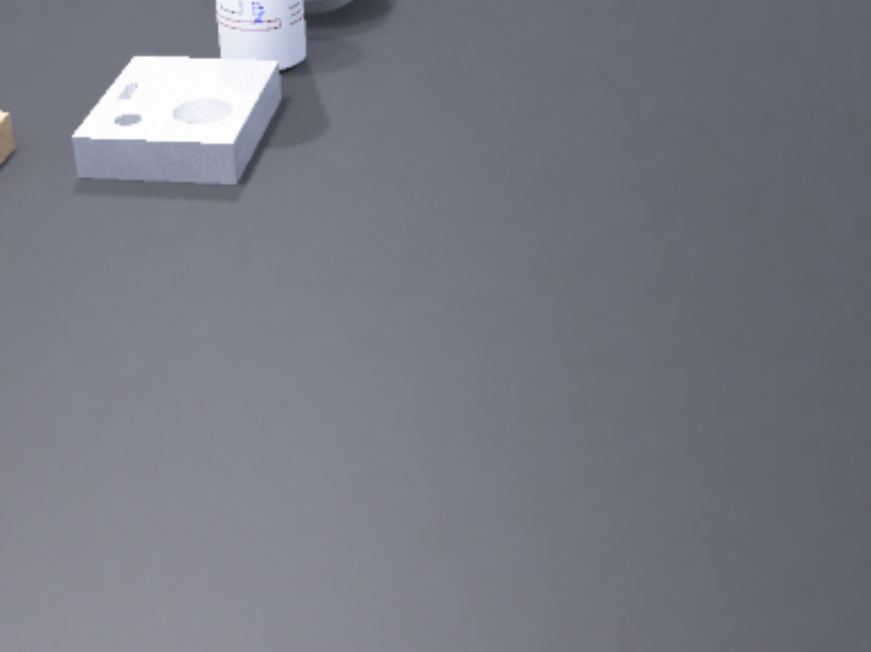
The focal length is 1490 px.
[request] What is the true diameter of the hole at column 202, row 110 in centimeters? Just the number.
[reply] 3.3
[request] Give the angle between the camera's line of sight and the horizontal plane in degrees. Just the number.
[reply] 33
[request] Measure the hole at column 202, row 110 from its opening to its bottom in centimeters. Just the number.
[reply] 1.2
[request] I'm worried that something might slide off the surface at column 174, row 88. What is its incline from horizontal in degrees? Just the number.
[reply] 0
